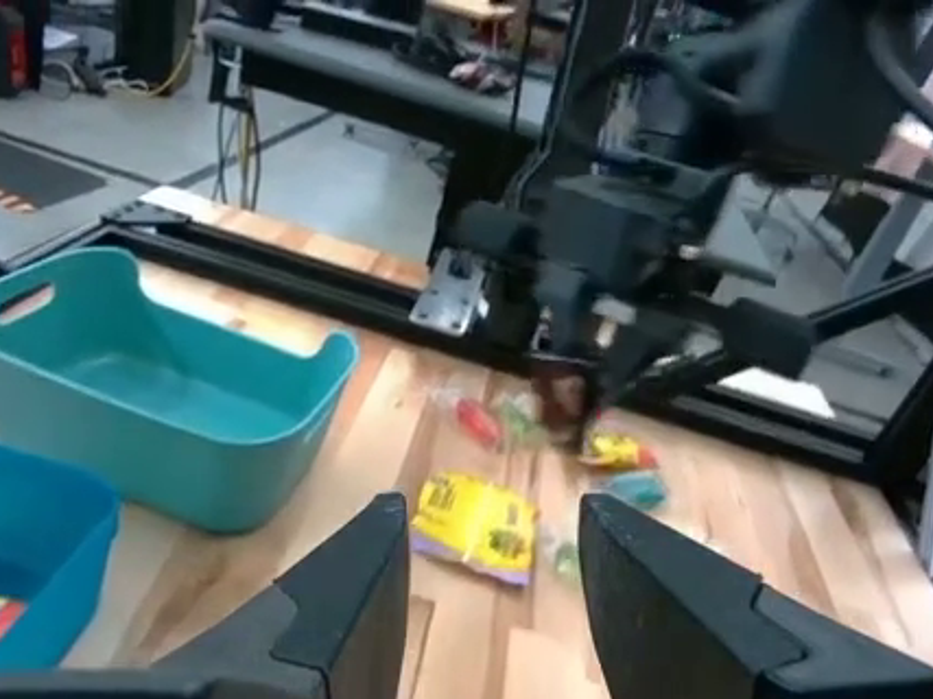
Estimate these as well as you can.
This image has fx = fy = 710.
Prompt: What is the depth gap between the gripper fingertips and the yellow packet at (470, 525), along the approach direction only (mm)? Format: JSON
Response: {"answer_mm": 291}

